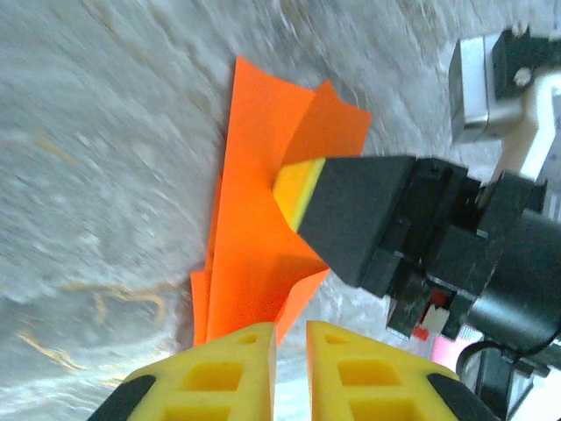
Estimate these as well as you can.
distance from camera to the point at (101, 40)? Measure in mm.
122

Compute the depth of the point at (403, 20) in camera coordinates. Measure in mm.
249

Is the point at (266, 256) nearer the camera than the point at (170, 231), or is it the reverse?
point at (170, 231)

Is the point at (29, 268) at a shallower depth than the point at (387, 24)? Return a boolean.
True

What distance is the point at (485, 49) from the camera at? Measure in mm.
142

